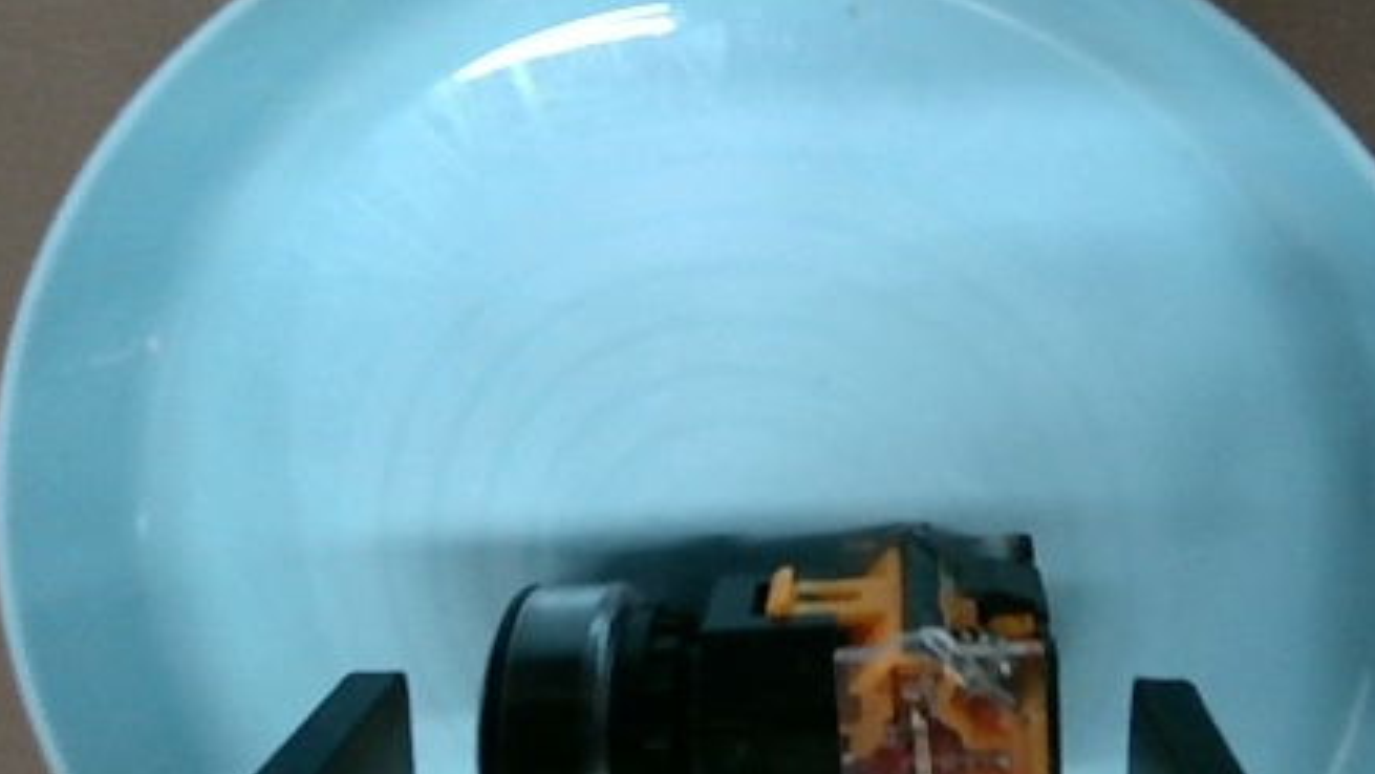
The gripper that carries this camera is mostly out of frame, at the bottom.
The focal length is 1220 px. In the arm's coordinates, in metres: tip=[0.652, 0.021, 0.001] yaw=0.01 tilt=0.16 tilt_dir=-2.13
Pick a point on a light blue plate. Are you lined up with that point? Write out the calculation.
Light blue plate: pixel (652, 193)
Going straight down, the gripper lands at: (770, 745)
Error right in the picture ~ -0.012 m
Error up in the picture ~ 0.076 m
Picture right, in the arm's axes = (cos(yaw), sin(yaw)) = (cos(0.01), sin(0.01)) = (1.000, 0.010)
Picture up, in the arm's axes = (-sin(yaw), cos(yaw)) = (-0.010, 1.000)
Move = error right * picture right + error up * picture up = -0.012 * (1.000, 0.010) + 0.076 * (-0.010, 1.000) = (-0.013, 0.076) m
Goal = tip + move = (0.652, 0.021) + (-0.013, 0.076) = (0.639, 0.097) m
Length of the move = sqrt((-0.013)**2 + 0.076**2) = 0.077 m
Lined up (within 0.02 m)? 0.077 >= 0.02, so no
